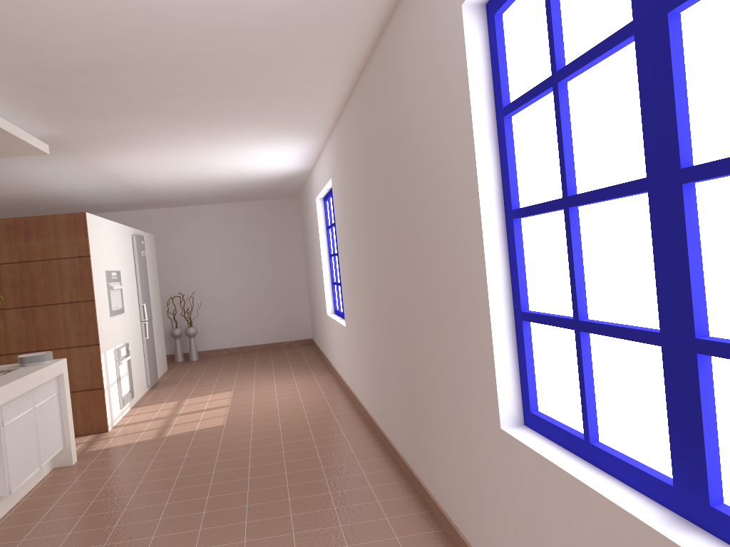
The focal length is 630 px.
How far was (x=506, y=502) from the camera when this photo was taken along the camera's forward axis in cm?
216

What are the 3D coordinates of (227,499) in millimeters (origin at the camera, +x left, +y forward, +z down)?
(806, 3715, 1330)

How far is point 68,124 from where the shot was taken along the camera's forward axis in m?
4.52

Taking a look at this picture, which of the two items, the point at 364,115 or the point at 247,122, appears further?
the point at 247,122

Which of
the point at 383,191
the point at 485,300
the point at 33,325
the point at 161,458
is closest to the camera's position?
the point at 485,300

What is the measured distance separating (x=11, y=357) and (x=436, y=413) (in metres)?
4.34

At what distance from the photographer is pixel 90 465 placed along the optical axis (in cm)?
470

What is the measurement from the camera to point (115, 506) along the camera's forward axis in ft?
12.4

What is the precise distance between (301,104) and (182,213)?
20.8ft

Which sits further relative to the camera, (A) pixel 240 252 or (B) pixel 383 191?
(A) pixel 240 252

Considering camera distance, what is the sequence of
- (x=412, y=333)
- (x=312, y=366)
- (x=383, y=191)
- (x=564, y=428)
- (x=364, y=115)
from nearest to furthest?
(x=564, y=428)
(x=412, y=333)
(x=383, y=191)
(x=364, y=115)
(x=312, y=366)

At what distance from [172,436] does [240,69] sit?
3174mm

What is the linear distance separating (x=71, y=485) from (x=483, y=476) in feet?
10.3

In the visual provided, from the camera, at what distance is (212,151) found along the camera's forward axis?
6.01 m

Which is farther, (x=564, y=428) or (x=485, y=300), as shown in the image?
(x=485, y=300)

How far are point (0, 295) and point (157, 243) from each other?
481 cm

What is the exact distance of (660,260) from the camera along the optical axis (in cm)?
134

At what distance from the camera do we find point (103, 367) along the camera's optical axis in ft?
18.9

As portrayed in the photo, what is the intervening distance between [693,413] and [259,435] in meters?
4.23

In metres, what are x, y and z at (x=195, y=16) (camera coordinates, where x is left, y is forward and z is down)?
(0.77, 2.87, -1.17)

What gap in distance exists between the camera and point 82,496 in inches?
158

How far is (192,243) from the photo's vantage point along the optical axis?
10.4m

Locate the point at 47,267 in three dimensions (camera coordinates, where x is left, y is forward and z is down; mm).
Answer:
(2828, 5630, -54)
